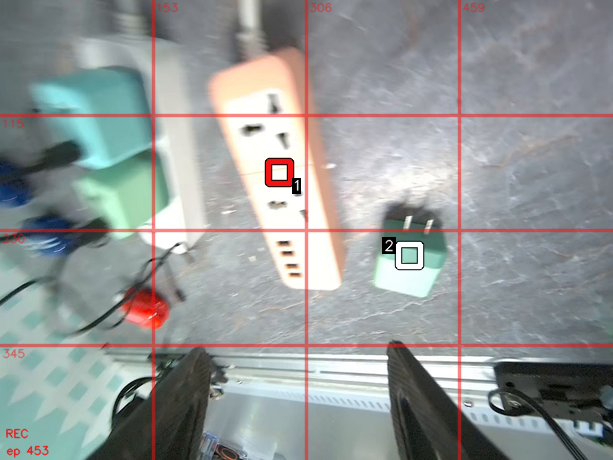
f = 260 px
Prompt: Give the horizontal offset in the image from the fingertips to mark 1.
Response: left 1.2 cm

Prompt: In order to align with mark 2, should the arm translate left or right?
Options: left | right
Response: right

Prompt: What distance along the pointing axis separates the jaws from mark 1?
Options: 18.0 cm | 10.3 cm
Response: 10.3 cm

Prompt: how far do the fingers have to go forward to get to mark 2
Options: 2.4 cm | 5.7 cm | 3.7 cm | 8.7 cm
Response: 8.7 cm

